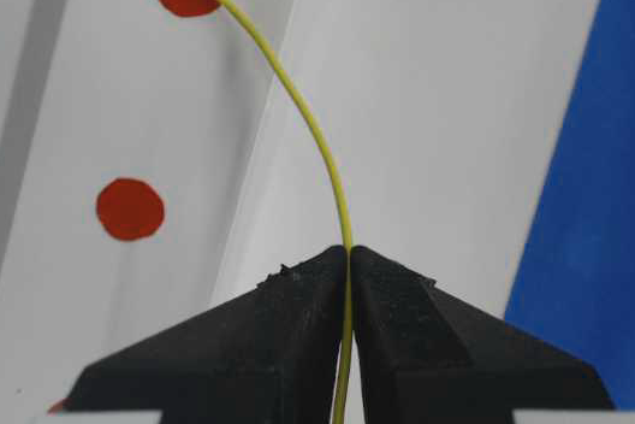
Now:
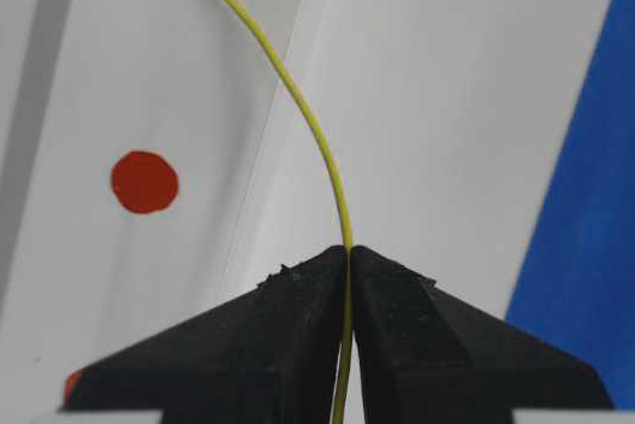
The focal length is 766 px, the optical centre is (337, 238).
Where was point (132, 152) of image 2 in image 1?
[118, 180]
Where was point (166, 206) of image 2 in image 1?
[152, 232]
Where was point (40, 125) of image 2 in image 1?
[22, 155]
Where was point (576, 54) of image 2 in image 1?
[563, 64]
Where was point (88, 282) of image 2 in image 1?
[76, 312]
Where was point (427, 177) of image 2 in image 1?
[417, 193]
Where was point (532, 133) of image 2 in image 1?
[521, 144]
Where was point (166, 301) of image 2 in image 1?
[156, 328]
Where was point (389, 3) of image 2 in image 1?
[371, 19]
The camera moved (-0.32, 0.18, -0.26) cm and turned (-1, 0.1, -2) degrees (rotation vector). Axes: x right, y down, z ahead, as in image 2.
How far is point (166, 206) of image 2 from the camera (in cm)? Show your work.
In image 1: (152, 232)
Lens distortion: small
Corrected for the turn = (152, 232) rotated by (1, -0.1, 2) degrees = (151, 212)
Shift in x = 151 − 166 = -15 px
Pixels from centre = 151 − 337 = -186 px
Depth = (focal length × move right − pixels from centre × move ahead) ÷ shift = (766 × (-0.32) − (-186) × (-0.26)) ÷ (-15) = (-245.12 − 48.36) ÷ (-15) = -293.48 ÷ (-15) = 19.6 cm
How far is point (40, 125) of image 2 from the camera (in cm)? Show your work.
In image 1: (22, 155)
Lens distortion: small
Corrected for the turn = (22, 155) rotated by (1, -0.1, 2) degrees = (23, 130)
Shift in x = 23 − 40 = -17 px
Pixels from centre = 23 − 337 = -314 px
Depth = (focal length × move right − pixels from centre × move ahead) ÷ shift = (766 × (-0.32) − (-314) × (-0.26)) ÷ (-17) = (-245.12 − 81.64) ÷ (-17) = -326.76 ÷ (-17) = 19.2 cm
